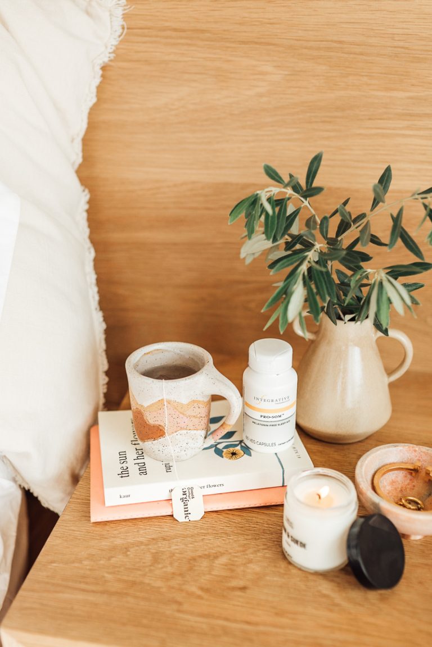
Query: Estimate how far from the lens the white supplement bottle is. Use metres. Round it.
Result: 0.76 metres
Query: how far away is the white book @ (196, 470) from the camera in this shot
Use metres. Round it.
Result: 0.77 metres
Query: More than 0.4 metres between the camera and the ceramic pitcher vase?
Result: Yes
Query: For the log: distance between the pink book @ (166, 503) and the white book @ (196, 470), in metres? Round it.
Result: 0.04 metres
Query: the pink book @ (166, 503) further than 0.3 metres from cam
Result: Yes
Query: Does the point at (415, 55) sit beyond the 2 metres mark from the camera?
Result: No
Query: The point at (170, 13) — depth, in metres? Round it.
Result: 0.85 metres
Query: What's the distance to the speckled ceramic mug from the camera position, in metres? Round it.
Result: 0.74 metres
